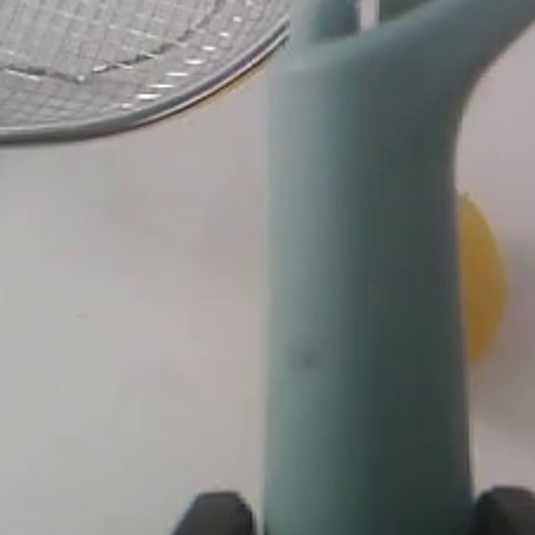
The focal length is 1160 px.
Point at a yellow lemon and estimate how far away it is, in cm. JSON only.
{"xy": [481, 265], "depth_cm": 32.5}
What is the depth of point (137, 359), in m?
0.37
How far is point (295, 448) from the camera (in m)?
0.11
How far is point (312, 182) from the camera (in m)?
0.11
